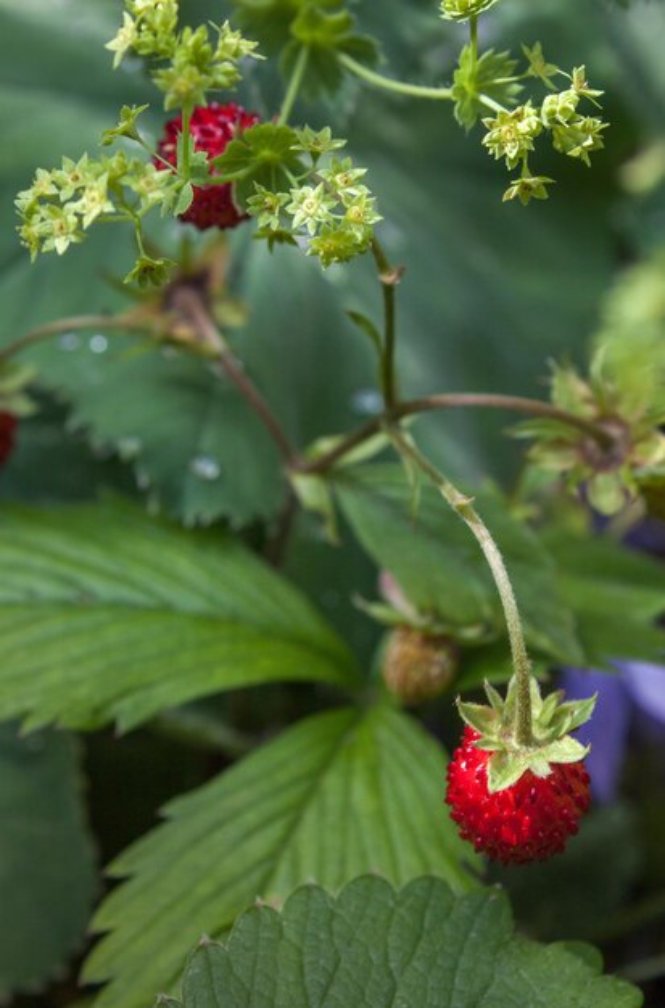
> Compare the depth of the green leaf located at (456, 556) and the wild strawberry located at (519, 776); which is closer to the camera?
the wild strawberry
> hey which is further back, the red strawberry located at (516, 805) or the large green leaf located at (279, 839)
the large green leaf
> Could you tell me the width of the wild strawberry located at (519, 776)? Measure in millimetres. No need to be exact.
12 millimetres
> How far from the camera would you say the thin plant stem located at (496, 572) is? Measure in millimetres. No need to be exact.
175 millimetres
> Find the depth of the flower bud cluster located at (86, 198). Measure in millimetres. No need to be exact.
171 millimetres
